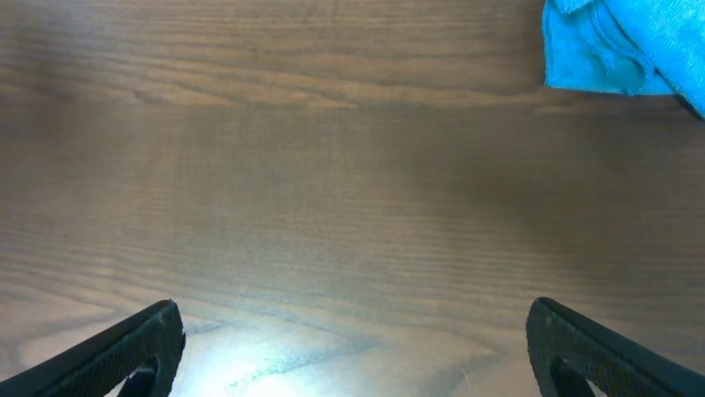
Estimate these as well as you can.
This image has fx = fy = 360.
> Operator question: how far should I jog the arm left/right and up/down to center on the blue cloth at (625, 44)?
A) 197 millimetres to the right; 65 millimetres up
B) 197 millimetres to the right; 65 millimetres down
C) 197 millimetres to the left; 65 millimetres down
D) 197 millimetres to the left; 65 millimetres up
A
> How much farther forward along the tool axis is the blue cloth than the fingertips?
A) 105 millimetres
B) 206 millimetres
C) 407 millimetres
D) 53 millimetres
B
